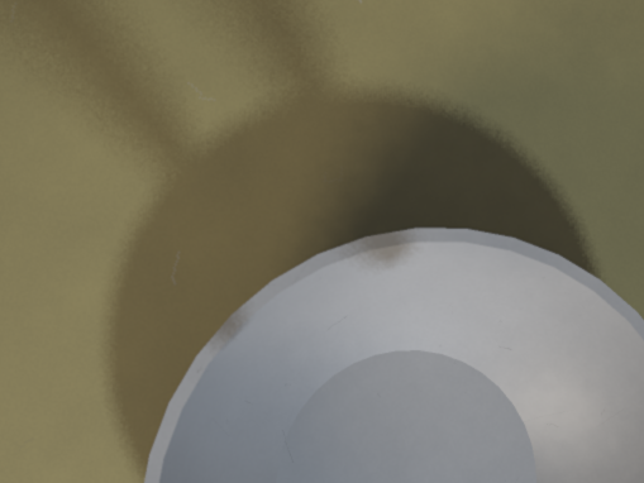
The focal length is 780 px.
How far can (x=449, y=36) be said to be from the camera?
0.695ft

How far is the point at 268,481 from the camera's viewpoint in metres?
0.197

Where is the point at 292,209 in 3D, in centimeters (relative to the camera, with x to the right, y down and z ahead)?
(-0.8, -0.9, 20.5)

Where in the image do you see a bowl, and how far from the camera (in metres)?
(432,406), 0.203 metres

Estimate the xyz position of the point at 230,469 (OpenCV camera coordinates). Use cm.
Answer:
(-2.2, 5.5, 18.8)

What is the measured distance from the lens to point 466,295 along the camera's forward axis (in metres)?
0.192

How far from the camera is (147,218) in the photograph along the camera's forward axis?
0.660ft

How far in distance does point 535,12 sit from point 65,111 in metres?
0.130

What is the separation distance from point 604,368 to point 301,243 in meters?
0.082

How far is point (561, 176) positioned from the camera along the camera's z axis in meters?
0.214

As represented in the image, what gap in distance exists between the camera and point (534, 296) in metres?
0.187

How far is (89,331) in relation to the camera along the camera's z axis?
0.199 m

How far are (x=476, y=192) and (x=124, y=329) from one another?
100 millimetres

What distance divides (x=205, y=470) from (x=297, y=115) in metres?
0.093

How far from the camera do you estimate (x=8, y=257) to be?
19.7cm
